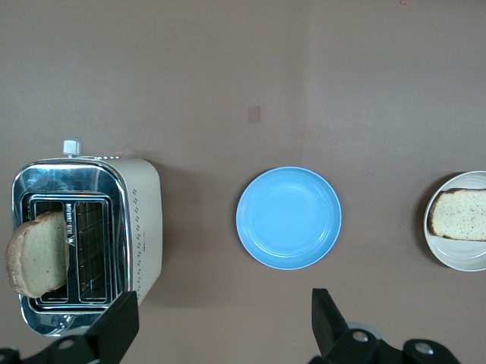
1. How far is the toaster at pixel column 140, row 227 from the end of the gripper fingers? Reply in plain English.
The gap is 30.7 centimetres.
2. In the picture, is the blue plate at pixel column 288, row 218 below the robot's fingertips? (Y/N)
N.
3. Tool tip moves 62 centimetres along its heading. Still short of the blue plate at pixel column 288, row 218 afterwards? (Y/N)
N
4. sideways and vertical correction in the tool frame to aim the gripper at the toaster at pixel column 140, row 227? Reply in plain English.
Shift 14.5 centimetres left and 2.5 centimetres down.
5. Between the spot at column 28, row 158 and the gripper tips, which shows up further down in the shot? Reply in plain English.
In the shot, the gripper tips appear further down.
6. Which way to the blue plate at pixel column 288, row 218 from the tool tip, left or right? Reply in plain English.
Right, judging by the image.
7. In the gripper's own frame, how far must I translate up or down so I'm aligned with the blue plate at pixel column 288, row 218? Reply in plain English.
You'd move 3.7 centimetres down.
